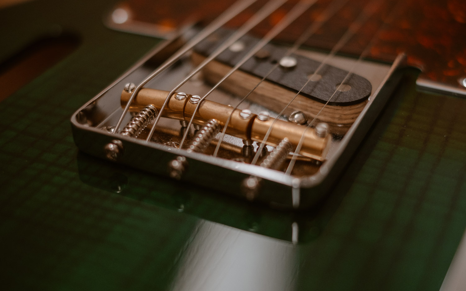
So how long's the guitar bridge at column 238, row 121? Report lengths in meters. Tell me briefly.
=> Estimated 0.094 meters.
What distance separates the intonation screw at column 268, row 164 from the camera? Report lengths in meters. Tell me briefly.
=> Roughly 0.180 meters from the viewpoint.
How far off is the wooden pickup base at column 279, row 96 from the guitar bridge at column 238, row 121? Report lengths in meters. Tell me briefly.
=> Estimated: 0.033 meters.
